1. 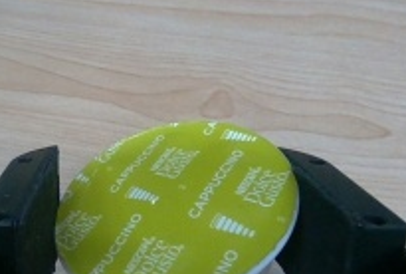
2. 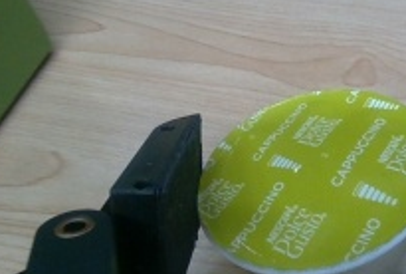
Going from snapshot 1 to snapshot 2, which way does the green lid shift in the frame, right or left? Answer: Right
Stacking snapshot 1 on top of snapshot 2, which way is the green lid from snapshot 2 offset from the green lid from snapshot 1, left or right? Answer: Right
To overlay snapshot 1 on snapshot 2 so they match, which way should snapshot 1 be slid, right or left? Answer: Right
